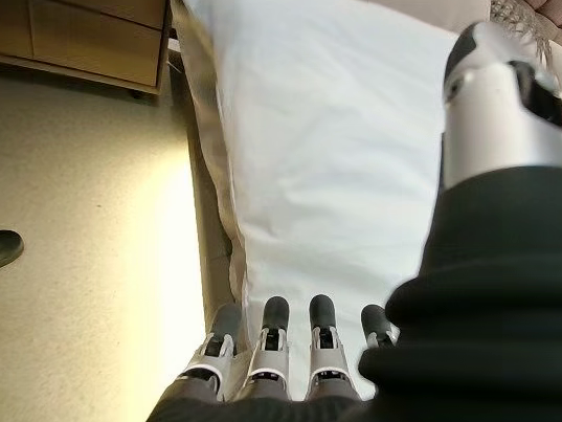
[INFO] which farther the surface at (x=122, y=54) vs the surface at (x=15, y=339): The surface at (x=122, y=54).
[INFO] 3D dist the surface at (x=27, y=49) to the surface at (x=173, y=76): 29.3 centimetres.
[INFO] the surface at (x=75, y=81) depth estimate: 72.2 centimetres.
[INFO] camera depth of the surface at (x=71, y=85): 71.4 centimetres.
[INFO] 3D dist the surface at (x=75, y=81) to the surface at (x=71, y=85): 1.5 centimetres.
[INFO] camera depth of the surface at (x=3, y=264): 47.9 centimetres.
